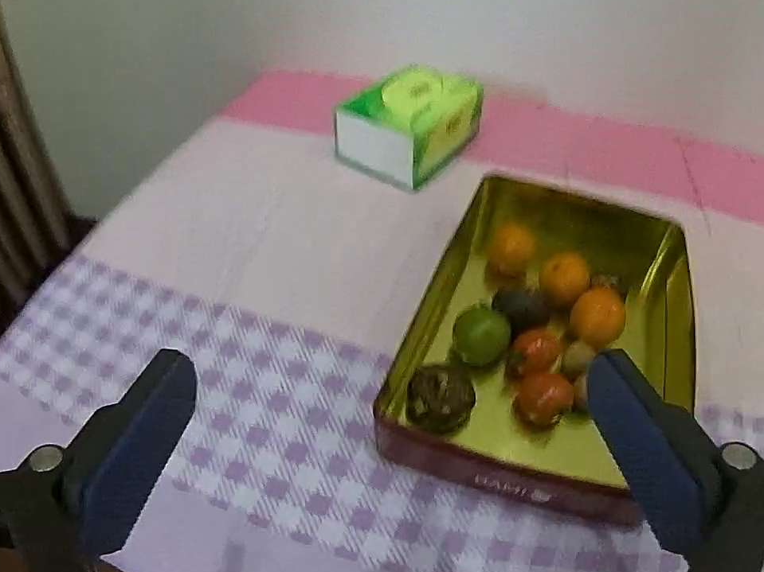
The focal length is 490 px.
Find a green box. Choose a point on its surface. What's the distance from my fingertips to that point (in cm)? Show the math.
Where the fingertips would meet: pixel (389, 342), depth: about 13.1 cm
Green box: pixel (414, 120), depth: about 43.2 cm
Ahead = object depth - fingertip depth = 43.2 - 13.1 = 30.1 cm
Right of the fingertips: about 2.2 cm
Down from the fingertips: about -11.8 cm
Total distance = sqrt(ahead^2 + right^2 + down^2) = sqrt(30.1^2 + 2.2^2 + (-11.8)^2) = 32.4 cm
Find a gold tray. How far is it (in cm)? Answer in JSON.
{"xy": [653, 278], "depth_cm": 36.4}
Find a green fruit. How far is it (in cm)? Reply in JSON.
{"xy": [480, 332], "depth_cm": 29.6}
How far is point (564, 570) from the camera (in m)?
0.199
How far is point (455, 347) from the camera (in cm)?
31.8
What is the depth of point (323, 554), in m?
0.211
